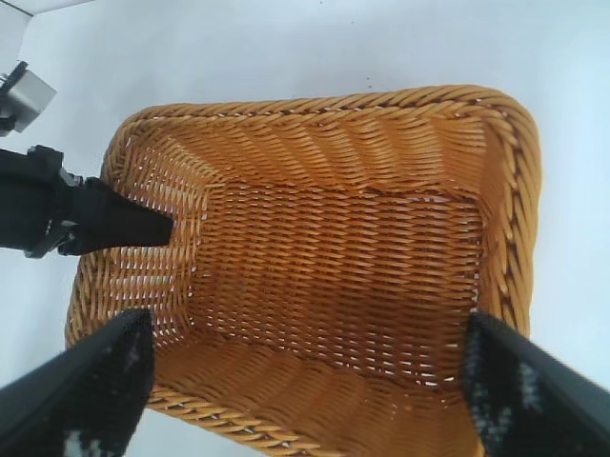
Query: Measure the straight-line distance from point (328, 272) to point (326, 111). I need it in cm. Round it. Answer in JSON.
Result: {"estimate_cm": 13}
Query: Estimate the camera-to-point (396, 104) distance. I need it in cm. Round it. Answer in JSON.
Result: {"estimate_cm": 26}
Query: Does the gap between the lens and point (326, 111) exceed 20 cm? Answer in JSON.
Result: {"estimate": true}
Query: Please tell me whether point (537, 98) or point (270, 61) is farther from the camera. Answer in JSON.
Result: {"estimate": "point (270, 61)"}
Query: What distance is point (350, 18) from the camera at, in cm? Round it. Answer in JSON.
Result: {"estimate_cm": 40}
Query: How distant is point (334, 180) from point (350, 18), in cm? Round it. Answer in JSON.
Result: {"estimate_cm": 14}
